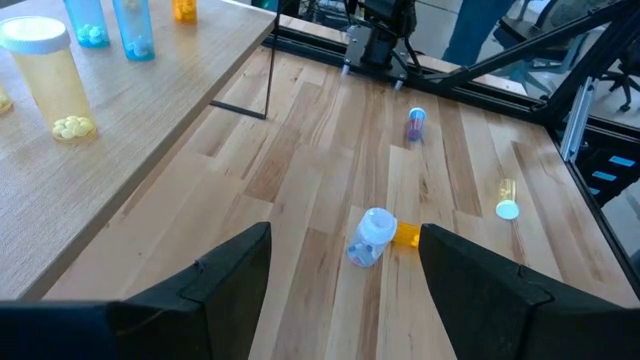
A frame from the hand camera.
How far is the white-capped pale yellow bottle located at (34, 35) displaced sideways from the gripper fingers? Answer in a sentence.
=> In the left-right direction, the white-capped pale yellow bottle located at (34, 35) is displaced from the claw by 5.7 in left.
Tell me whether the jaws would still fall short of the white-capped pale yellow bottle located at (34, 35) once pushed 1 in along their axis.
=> Yes.
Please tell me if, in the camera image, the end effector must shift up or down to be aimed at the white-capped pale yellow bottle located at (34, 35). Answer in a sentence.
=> In my own camera frame, to point at the white-capped pale yellow bottle located at (34, 35) I have to go up.
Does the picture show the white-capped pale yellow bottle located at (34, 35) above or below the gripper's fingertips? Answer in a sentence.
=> In the picture, the white-capped pale yellow bottle located at (34, 35) is above the gripper's fingertips.
